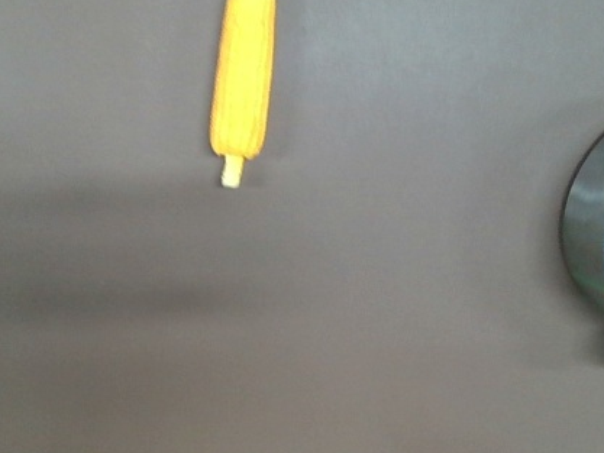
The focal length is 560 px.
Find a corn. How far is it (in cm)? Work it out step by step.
Position in the image: (248, 34)
Edges: (219, 59), (271, 65)
Apparent size = sqrt((271 - 219)**2 + (65 - 59)**2) = 52 px
True size ~ 4.5 cm
Depth = focal length * true size / apparent size = 560 * 4.5 / 52 = 48.5 cm
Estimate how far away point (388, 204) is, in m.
0.548
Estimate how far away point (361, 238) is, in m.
0.559
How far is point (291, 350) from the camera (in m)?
0.599
